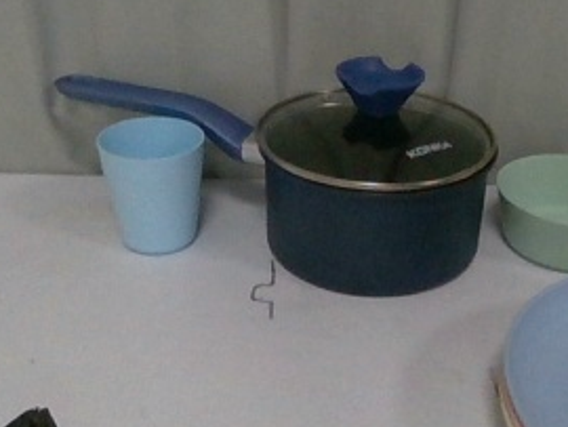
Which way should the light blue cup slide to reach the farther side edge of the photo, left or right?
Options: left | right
right
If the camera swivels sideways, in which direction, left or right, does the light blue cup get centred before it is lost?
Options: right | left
left
